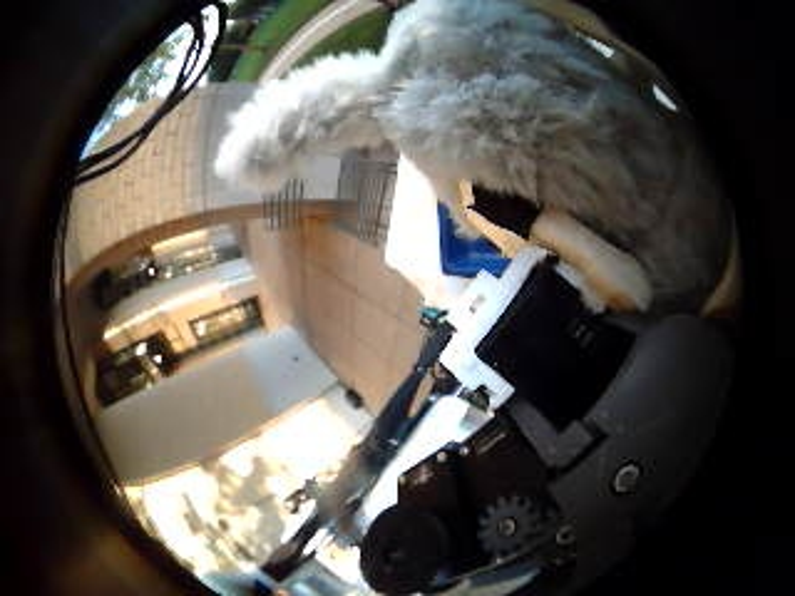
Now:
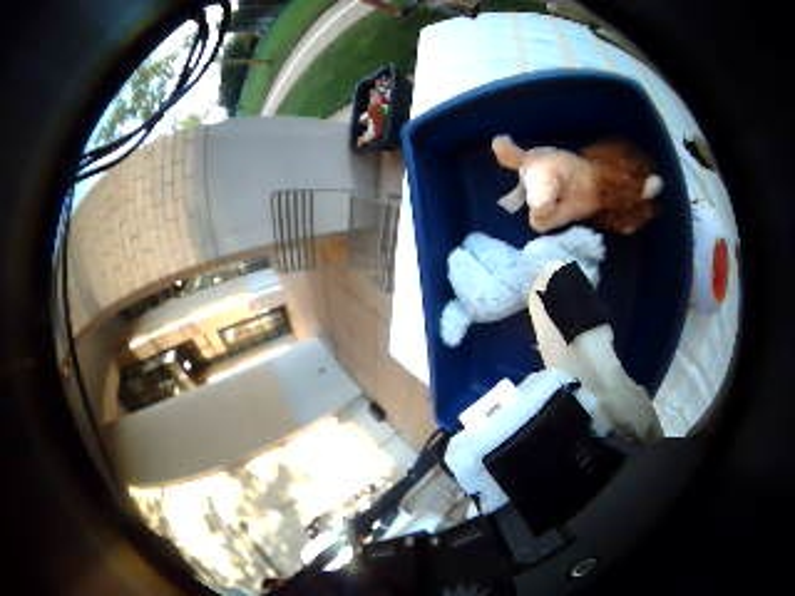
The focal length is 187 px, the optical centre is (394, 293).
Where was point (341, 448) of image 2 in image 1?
[318, 437]
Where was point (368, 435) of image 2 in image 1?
[346, 422]
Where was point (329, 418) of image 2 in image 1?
[304, 407]
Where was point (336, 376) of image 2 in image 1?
[311, 364]
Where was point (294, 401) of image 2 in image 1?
[268, 390]
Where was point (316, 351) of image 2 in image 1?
[290, 340]
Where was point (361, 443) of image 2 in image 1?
[339, 429]
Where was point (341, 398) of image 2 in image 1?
[316, 387]
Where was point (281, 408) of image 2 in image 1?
[255, 398]
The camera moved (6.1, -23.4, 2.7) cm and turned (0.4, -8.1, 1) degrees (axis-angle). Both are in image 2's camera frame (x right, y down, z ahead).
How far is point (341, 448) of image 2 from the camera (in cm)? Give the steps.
Match in image 1: (318, 437)
Lens distortion: too large to triangulate
Depth: about 229.8 cm
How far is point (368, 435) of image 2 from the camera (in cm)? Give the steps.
Match in image 1: (346, 422)
Lens distortion: too large to triangulate
Depth: about 252.0 cm
